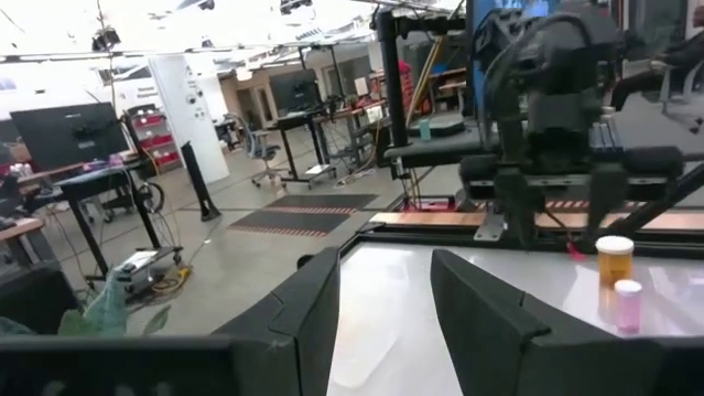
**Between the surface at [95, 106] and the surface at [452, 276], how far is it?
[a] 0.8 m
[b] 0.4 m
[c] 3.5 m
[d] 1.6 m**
c

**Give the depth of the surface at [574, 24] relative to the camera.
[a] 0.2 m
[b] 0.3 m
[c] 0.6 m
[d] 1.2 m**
b

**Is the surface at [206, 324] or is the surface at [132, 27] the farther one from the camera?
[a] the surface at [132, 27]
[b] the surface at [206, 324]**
a

